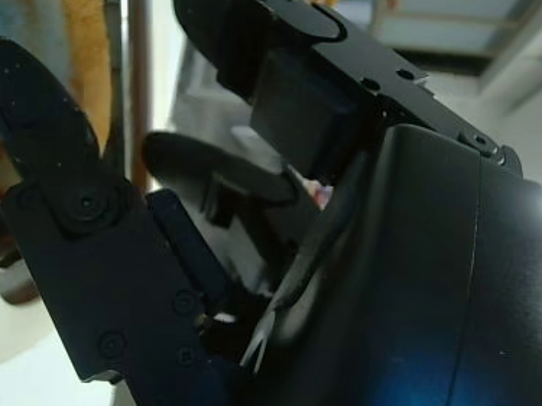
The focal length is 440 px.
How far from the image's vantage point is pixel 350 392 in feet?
0.18

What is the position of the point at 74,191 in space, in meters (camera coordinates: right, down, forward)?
(-0.035, -0.002, 0.078)

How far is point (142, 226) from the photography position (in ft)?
0.25

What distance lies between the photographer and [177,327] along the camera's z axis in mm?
71

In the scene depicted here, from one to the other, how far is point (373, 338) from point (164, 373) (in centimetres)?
3.4

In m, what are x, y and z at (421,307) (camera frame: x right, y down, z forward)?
(0.021, 0.014, 0.060)

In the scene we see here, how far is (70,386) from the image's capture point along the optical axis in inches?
17.94

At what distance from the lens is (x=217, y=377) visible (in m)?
0.07

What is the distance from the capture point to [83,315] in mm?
71

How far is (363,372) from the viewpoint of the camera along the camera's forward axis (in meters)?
0.06

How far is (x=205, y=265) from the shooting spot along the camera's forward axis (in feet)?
0.25

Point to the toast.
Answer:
(36, 2)
